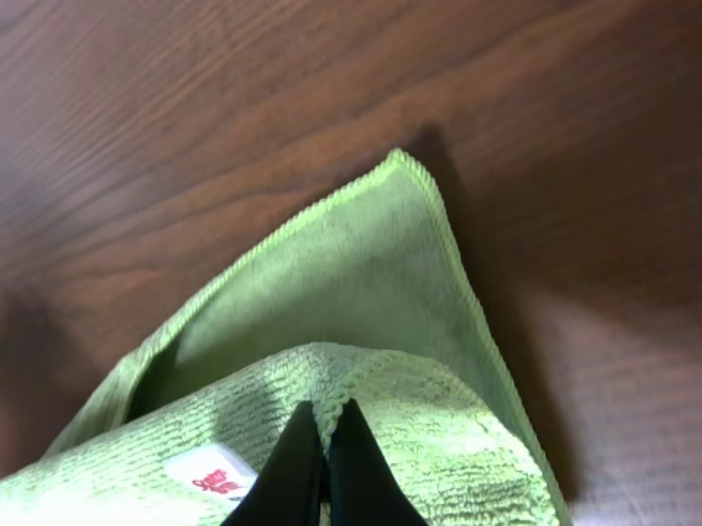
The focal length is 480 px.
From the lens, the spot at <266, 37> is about 20.5 centimeters away.
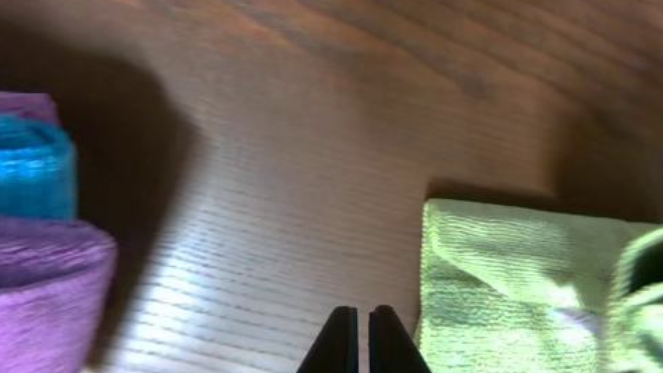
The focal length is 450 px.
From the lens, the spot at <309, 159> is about 23.2 centimeters away.
